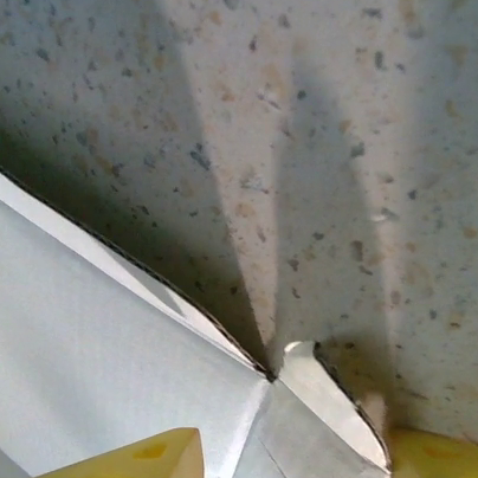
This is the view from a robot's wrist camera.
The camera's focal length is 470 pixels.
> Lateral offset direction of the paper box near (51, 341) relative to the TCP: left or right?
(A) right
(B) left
B
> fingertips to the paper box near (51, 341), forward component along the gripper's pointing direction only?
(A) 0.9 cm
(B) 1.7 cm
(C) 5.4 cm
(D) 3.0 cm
C
